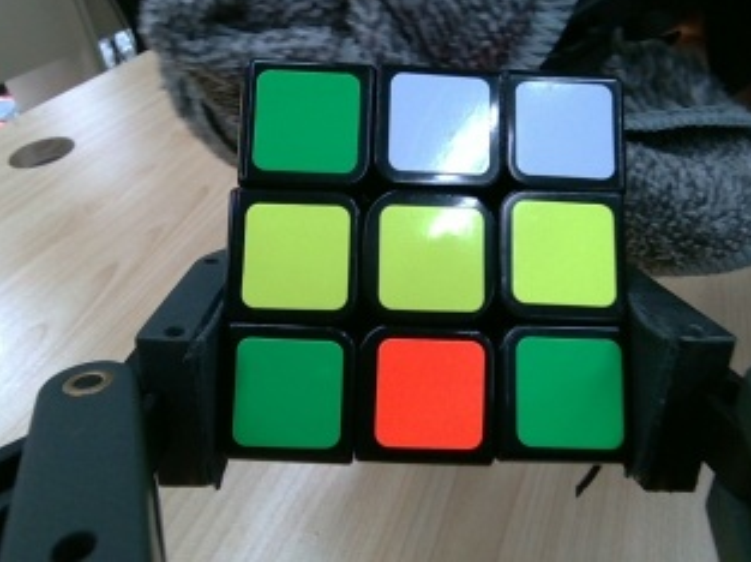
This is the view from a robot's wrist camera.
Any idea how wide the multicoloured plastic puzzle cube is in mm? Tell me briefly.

roughly 61 millimeters

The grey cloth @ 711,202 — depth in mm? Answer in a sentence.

It's about 118 millimeters away.

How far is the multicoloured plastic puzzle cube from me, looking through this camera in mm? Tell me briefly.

Estimated at 81 millimeters.

